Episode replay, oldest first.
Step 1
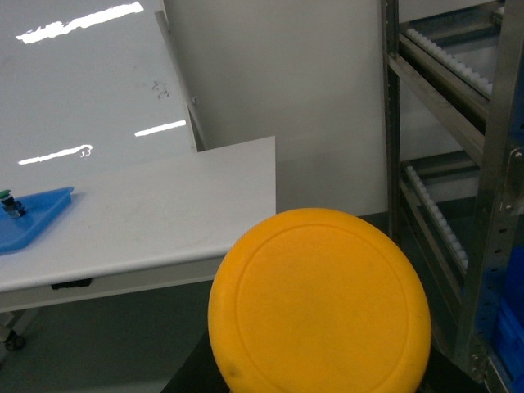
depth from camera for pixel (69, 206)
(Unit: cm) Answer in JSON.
{"value_cm": 91.2}
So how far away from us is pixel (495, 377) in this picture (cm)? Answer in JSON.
{"value_cm": 78.5}
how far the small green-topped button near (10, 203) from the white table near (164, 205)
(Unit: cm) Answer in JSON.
{"value_cm": 48.1}
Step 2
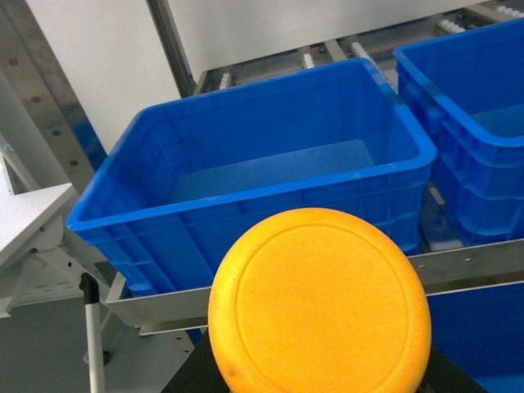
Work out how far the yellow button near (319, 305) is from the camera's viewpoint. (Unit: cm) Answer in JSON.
{"value_cm": 6.7}
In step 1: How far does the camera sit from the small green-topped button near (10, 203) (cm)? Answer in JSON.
{"value_cm": 90.7}
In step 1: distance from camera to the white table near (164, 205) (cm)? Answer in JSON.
{"value_cm": 79.3}
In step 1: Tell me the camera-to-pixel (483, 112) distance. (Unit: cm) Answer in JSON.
{"value_cm": 64.1}
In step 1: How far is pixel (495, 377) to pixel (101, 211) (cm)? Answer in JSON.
{"value_cm": 106.2}
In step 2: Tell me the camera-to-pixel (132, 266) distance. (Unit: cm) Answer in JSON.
{"value_cm": 42.6}
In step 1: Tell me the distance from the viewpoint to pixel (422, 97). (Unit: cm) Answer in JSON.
{"value_cm": 81.7}
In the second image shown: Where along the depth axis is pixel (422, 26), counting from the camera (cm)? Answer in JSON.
{"value_cm": 111.9}
